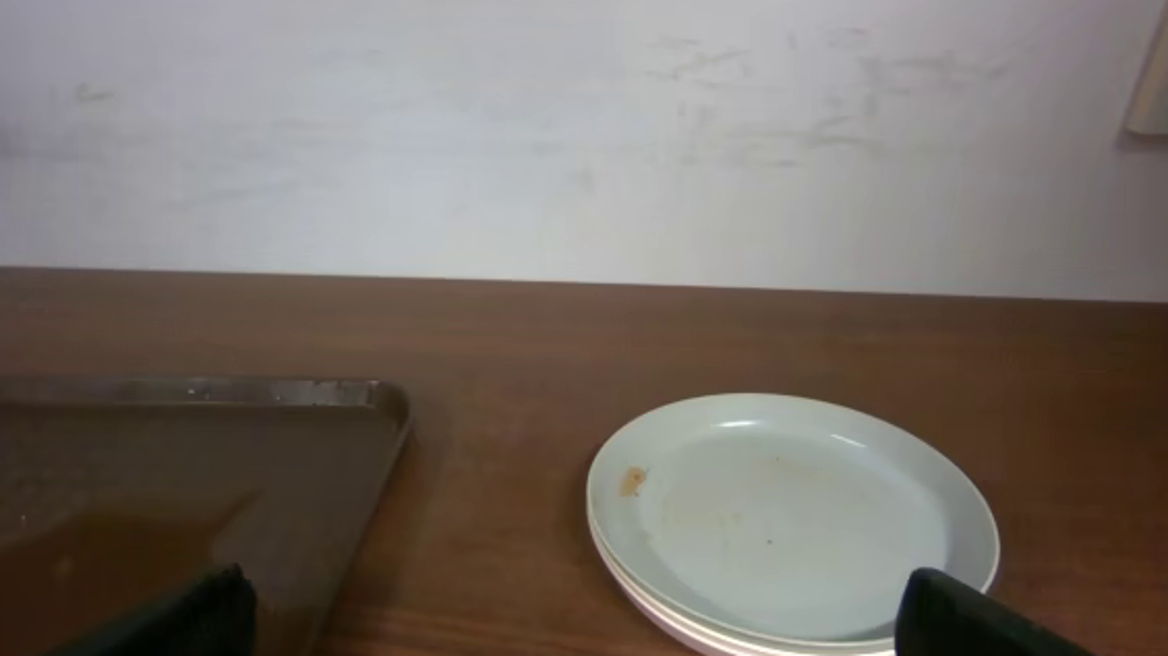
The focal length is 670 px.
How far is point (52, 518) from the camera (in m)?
0.362
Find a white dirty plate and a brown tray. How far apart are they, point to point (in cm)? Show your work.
White dirty plate: pixel (773, 503), depth: about 35.3 cm
Brown tray: pixel (106, 483), depth: about 38.7 cm
Offset in the image plane: about 37.7 cm
Depth offset = 38.7 - 35.3 = 3.4 cm
Straight-line distance = sqrt(offset in the image plane^2 + depth offset^2) = sqrt(37.7^2 + 3.4^2) = 37.9 cm
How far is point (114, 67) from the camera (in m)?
0.600
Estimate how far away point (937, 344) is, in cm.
51.3
